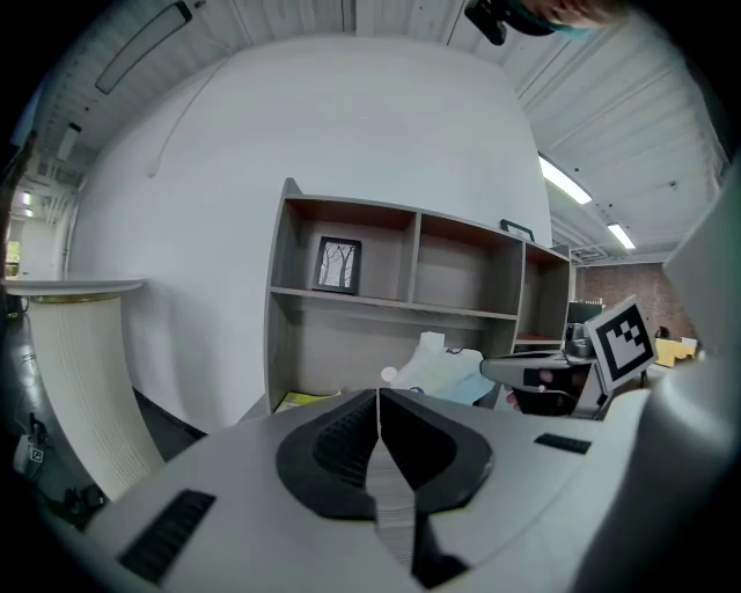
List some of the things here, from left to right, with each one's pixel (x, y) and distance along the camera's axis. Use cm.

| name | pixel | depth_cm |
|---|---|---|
| black picture frame | [337, 269] | 45.7 |
| gray wooden shelf | [491, 291] | 49.9 |
| black picture frame | [511, 227] | 49.1 |

